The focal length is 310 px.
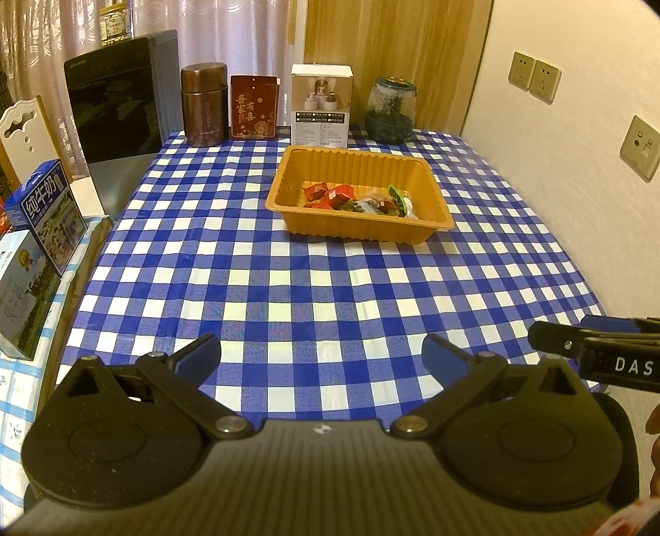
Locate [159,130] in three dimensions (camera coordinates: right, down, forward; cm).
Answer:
(-49.7, -39.9, 78.3)

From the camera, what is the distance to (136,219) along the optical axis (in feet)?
1.524

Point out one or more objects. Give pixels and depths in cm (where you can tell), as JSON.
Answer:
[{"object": "wall", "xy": [557, 165], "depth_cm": 50.2}, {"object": "white box", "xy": [322, 105], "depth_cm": 61.9}, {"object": "brown canister", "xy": [203, 105], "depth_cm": 59.5}, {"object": "red box", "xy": [253, 106], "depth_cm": 63.6}, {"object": "glass jar", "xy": [390, 111]}, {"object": "orange plastic tray", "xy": [429, 202], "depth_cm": 49.3}]

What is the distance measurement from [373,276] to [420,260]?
8.5 centimetres

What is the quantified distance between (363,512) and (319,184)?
0.538m

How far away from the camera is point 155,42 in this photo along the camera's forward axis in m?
0.615

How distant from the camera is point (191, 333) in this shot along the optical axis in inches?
13.16

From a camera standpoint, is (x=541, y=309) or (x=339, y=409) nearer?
(x=339, y=409)

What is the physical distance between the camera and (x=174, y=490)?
0.038m

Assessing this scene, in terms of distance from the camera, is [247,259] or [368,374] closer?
[368,374]

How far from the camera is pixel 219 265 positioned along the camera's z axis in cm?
41.4

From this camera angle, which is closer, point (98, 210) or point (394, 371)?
point (394, 371)

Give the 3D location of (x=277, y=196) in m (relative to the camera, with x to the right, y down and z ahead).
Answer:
(-0.065, -0.095, 0.441)

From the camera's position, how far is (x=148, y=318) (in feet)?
1.111

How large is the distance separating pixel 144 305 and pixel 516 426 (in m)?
0.407

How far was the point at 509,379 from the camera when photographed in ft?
0.249

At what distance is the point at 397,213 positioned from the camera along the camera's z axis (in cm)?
50.6

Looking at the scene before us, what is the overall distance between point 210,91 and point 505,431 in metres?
0.735
